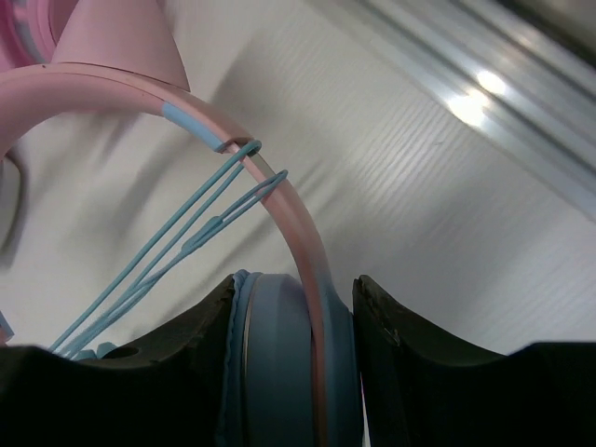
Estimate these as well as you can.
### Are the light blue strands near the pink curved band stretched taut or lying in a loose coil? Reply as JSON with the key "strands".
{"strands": "stretched taut"}

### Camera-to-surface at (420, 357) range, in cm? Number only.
6.6

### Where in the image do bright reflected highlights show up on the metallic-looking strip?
Bright highlights show up on the strip toward the upper right of the image.

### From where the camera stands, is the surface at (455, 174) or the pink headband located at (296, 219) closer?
pink headband located at (296, 219)

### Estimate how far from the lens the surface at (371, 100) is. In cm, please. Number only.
20.0

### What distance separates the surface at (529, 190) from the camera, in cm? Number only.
18.1

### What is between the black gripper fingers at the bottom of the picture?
Part of a curved pink band and a smooth blue rounded piece are between the gripper's fingers.

